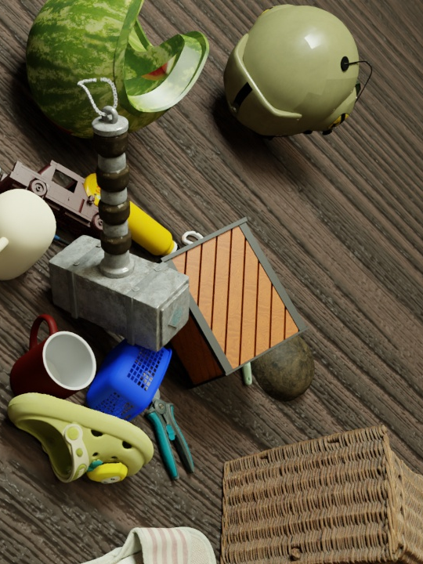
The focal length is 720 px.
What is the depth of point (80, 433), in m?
0.803
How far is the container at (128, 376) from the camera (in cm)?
92.3
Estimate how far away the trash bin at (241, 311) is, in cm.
100.9
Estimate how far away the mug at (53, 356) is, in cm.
87.2
